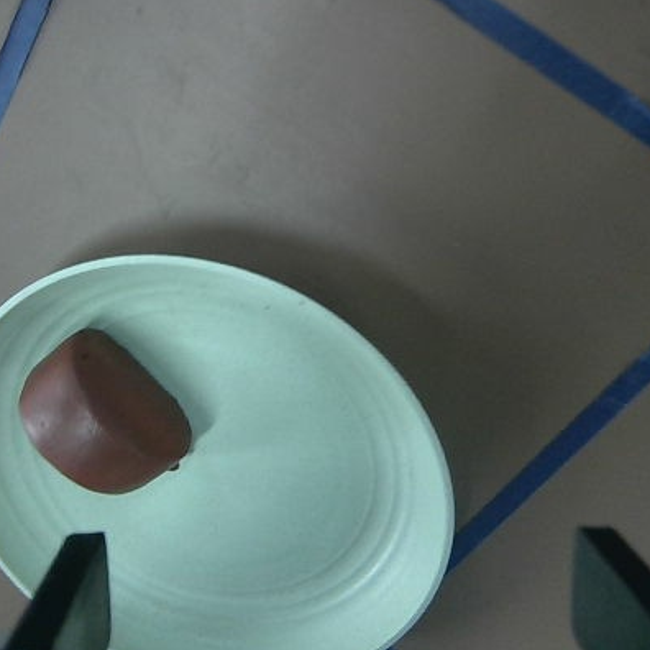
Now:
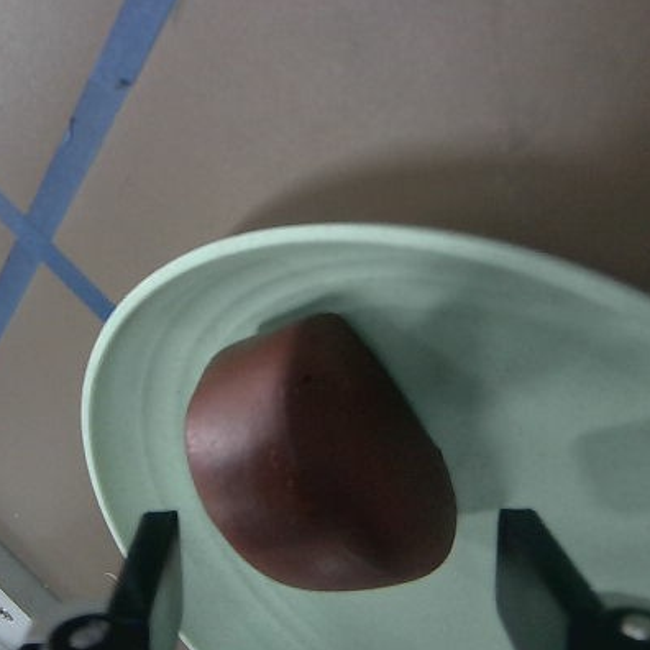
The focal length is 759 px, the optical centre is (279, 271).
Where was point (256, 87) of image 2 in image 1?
[31, 212]
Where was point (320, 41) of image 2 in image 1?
[61, 183]
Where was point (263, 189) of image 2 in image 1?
[45, 269]
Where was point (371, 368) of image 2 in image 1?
[124, 353]
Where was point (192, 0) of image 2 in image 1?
out of view
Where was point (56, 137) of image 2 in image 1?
out of view
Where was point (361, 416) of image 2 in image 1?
[120, 375]
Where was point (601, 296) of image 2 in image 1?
[202, 267]
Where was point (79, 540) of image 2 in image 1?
out of view
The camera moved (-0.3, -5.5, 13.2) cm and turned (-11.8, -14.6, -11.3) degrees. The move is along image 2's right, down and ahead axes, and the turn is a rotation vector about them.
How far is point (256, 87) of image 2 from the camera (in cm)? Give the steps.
Match in image 1: (31, 212)
Lens distortion: small
Corrected for the turn = (31, 212) rotated by (11.8, 14.6, 11.3) degrees = (258, 28)
Disparity in y = 28 − 87 = -59 px
Pixels from centre = 28 − 271 = -243 px
Depth = (focal length × move down − pixels from centre × move ahead) / disparity = (759 × (-5.5) − (-243) × 13.2) / (-59) = (-4174.5 − (-3207.6)) / (-59) = -966.9 / (-59) = 16.4 cm
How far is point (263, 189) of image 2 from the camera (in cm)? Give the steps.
Match in image 1: (45, 269)
Lens distortion: small
Corrected for the turn = (45, 269) rotated by (11.8, 14.6, 11.3) degrees = (262, 87)
Disparity in y = 87 − 189 = -102 px
Pixels from centre = 87 − 271 = -184 px
Depth = (focal length × move down − pixels from centre × move ahead) / disparity = (759 × (-5.5) − (-184) × 13.2) / (-102) = (-4174.5 − (-2428.8)) / (-102) = -1745.7 / (-102) = 17.1 cm
